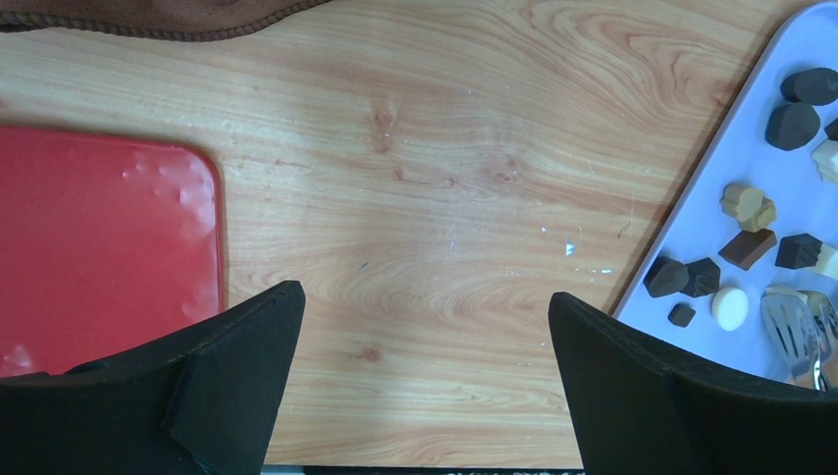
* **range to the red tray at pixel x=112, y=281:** 273 millimetres
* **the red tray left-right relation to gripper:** Left
